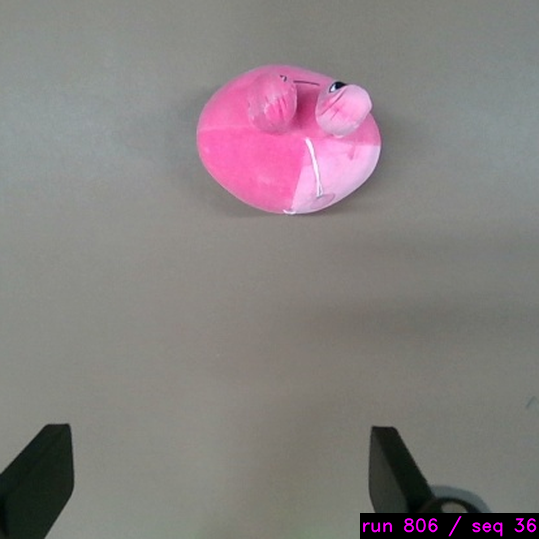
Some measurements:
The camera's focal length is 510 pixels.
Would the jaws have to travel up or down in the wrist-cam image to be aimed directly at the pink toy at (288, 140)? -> up
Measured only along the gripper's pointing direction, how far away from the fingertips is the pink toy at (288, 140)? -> ~31.9 centimetres
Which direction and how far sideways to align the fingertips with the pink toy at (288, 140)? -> 4.3 centimetres right
